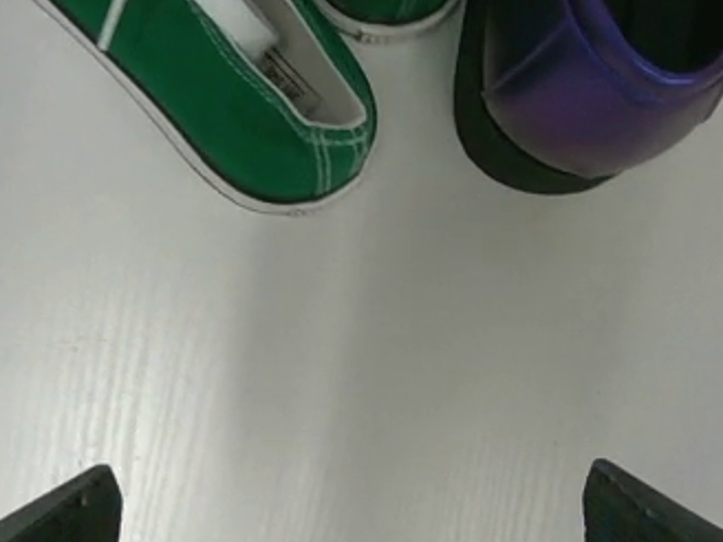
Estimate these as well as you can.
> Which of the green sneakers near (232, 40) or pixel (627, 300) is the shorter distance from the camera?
the green sneakers near (232, 40)
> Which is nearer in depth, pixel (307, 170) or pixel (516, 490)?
pixel (307, 170)
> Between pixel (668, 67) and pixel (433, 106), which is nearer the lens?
pixel (668, 67)
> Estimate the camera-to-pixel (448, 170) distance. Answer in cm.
33.4 centimeters
